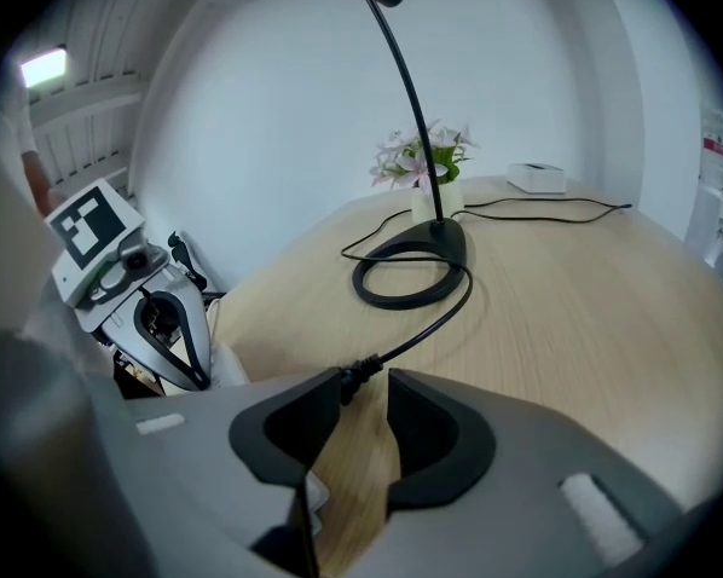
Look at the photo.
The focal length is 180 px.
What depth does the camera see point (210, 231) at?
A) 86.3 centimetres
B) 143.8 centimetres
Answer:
B)
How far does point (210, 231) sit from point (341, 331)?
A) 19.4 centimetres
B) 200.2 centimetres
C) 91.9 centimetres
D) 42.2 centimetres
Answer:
B)
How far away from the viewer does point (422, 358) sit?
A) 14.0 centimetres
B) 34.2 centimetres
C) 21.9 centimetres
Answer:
A)
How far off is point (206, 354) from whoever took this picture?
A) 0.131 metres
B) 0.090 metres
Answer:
A)
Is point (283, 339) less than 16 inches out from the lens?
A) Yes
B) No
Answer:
A)
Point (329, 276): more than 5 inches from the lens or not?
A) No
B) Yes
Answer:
B)
